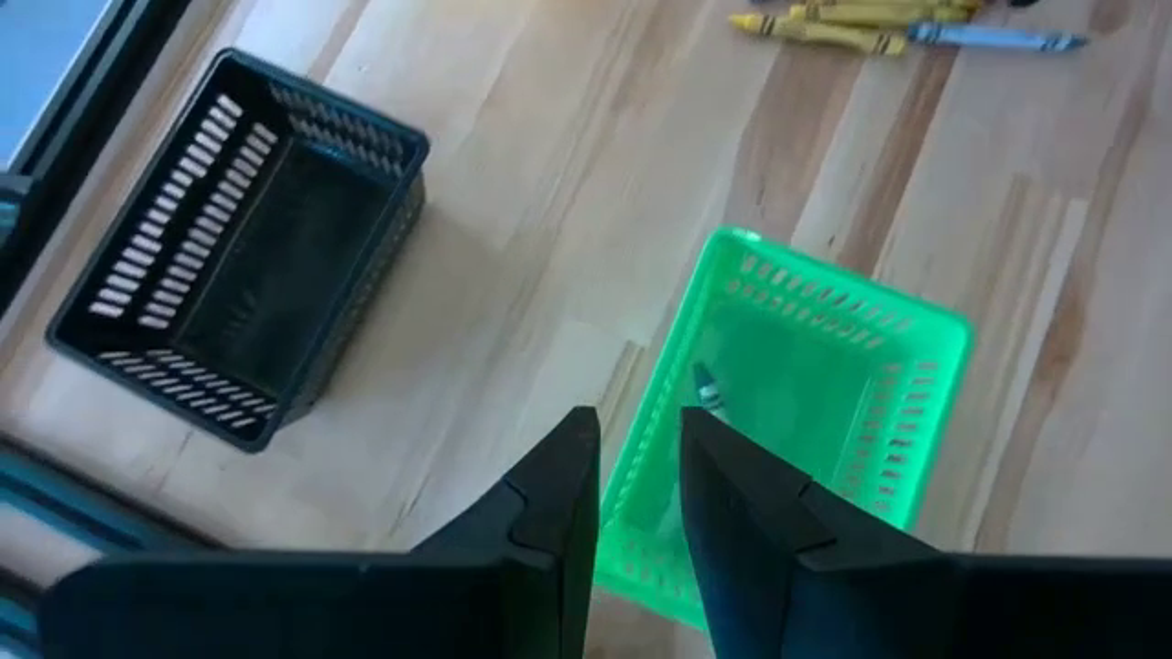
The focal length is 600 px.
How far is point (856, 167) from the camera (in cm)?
30.7
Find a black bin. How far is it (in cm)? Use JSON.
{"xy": [209, 313], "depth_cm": 30.4}
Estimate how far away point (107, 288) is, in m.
0.265
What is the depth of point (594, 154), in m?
0.314
